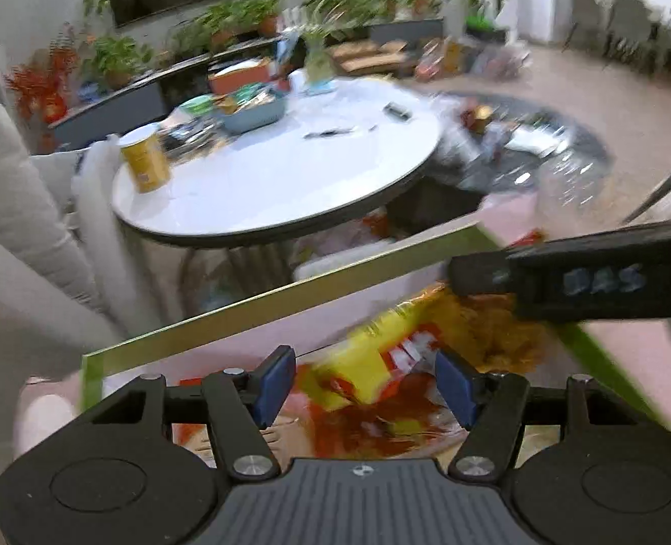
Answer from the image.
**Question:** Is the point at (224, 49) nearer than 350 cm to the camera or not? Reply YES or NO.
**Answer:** YES

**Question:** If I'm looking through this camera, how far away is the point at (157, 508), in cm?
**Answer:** 4.7 cm

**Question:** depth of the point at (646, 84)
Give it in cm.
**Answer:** 247.6 cm

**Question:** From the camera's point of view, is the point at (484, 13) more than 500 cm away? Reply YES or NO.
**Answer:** NO

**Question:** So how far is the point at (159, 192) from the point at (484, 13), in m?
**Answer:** 2.761 m

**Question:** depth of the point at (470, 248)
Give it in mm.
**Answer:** 245 mm

